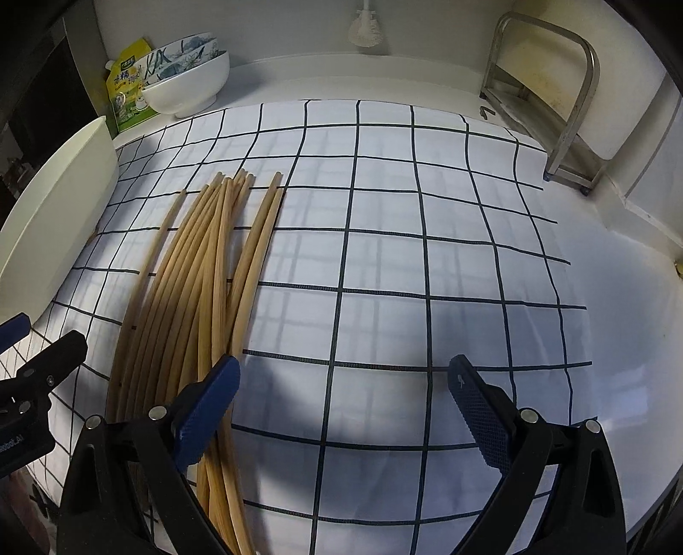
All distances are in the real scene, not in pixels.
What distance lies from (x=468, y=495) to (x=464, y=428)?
0.037 metres

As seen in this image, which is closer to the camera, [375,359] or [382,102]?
[375,359]

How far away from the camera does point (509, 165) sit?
0.176 meters

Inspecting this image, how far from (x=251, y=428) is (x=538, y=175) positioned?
0.285 m

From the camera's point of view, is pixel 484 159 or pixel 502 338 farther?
pixel 484 159

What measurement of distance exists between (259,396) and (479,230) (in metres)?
0.163

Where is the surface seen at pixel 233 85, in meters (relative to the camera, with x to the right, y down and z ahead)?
(-0.176, -0.332, 0.299)

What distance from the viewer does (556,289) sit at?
13.3 centimetres

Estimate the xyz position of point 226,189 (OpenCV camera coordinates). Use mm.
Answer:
(-87, -76, 172)

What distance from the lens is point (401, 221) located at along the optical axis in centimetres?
15.7

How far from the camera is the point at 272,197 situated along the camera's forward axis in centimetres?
16.8

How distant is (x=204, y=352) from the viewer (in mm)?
116

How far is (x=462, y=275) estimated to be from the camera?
0.139 meters

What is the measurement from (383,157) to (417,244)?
0.088 m

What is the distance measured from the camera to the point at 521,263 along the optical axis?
142 mm

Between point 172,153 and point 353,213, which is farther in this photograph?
point 172,153

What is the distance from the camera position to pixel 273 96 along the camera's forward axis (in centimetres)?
26.7
